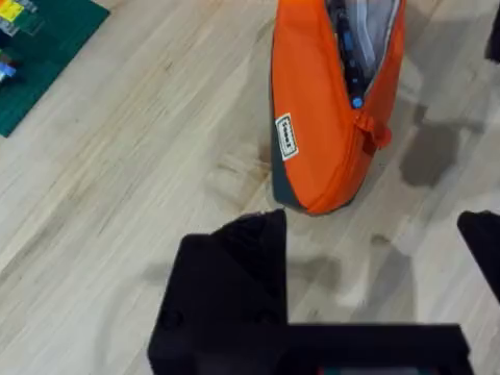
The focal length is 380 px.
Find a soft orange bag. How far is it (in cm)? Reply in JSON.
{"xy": [334, 99], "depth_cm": 29.5}
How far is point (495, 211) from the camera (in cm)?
38.0
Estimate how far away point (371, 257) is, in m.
0.358
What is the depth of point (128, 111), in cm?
36.8
